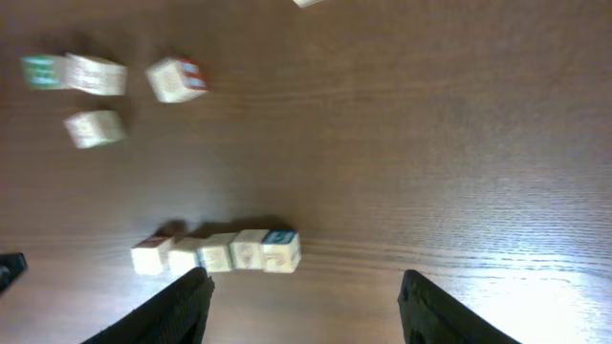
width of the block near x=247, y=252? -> around 0.032 meters
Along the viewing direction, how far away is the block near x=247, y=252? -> around 0.303 meters
